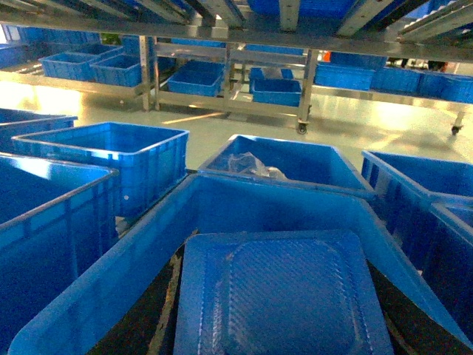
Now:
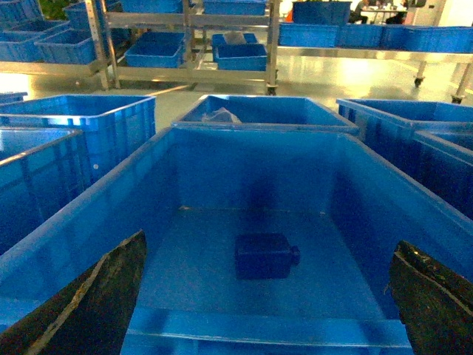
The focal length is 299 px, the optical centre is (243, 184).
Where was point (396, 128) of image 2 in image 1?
[414, 196]
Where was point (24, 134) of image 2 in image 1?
[70, 169]
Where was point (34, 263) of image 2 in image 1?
[64, 320]
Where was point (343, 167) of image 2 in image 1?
[354, 232]
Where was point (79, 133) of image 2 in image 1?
[116, 173]
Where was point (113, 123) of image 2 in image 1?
[147, 159]
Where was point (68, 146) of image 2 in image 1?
[105, 186]
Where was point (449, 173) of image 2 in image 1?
[461, 253]
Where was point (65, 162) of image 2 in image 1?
[100, 200]
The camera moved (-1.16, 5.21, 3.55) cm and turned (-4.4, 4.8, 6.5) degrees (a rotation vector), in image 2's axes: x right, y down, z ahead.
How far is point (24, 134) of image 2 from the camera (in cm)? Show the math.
In image 1: (70, 169)
Lens distortion: small
With the camera's turn undone = (70, 169) rotated by (4.4, -4.8, -6.5) degrees = (32, 167)
Parallax in y = 167 - 134 = 33 px
Pixels from centre = 167 - 184 = -17 px
Depth = (focal length · move down - pixels from centre · move ahead) / parallax = (299 · 5.21 - (-17) · 3.55) / 33 = (1557.79 - (-60.35)) / 33 = 1618.14 / 33 = 49.0 cm
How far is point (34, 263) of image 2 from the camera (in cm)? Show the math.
In image 1: (64, 320)
Lens distortion: small
With the camera's turn undone = (64, 320) rotated by (4.4, -4.8, -6.5) degrees = (51, 320)
Parallax in y = 320 - 263 = 57 px
Pixels from centre = 320 - 184 = 136 px
Depth = (focal length · move down - pixels from centre · move ahead) / parallax = (299 · 5.21 - 136 · 3.55) / 57 = (1557.79 - 482.8) / 57 = 1074.99 / 57 = 18.9 cm
